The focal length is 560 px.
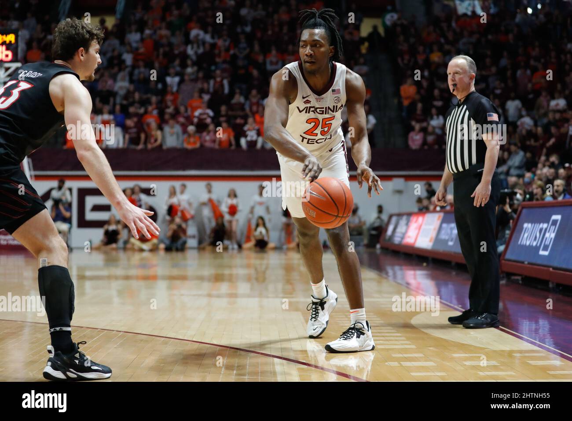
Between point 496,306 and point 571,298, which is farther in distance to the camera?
point 571,298

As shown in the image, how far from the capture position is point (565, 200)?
22.2 ft

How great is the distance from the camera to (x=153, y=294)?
6.96m

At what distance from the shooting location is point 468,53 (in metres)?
19.5

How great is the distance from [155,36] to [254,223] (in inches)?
346

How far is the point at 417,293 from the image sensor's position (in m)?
6.95

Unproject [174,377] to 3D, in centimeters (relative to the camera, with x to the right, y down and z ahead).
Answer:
(-64, 95, 316)

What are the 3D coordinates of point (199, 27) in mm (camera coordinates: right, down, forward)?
(-3219, -6771, 20594)

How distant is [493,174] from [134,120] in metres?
14.1

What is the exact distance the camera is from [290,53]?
19.7m

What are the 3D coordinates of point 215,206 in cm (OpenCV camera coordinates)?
(-207, -11, 1628)

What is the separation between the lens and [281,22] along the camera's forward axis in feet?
69.3

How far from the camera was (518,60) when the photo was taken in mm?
18516

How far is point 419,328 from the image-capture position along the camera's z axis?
4781mm

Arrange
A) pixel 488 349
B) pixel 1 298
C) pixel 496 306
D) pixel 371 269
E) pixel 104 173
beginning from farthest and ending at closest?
1. pixel 371 269
2. pixel 1 298
3. pixel 496 306
4. pixel 488 349
5. pixel 104 173

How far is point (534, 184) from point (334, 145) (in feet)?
24.5

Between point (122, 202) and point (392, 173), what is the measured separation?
14280mm

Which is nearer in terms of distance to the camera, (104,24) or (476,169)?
(476,169)

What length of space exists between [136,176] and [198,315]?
11683 mm

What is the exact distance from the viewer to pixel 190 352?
3832 mm

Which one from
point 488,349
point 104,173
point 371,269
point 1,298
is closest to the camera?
point 104,173

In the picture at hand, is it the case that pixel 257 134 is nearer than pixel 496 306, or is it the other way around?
pixel 496 306

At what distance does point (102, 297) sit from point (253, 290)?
6.14 feet
